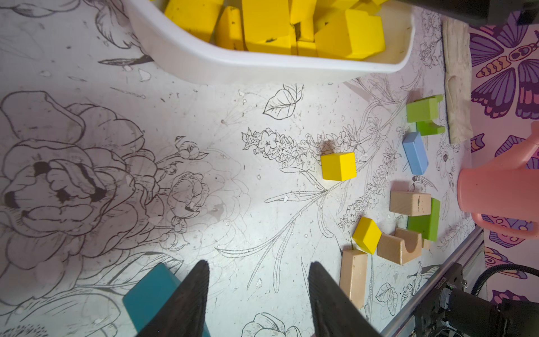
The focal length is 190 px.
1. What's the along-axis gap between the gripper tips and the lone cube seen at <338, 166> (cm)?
10.9 centimetres
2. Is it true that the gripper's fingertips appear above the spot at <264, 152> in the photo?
no
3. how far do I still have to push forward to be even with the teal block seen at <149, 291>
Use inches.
0.5 inches
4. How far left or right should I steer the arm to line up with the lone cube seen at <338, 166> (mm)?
right 80 millimetres
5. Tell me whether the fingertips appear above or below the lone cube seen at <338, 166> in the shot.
below
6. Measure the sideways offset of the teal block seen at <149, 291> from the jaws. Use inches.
left 2.8 inches
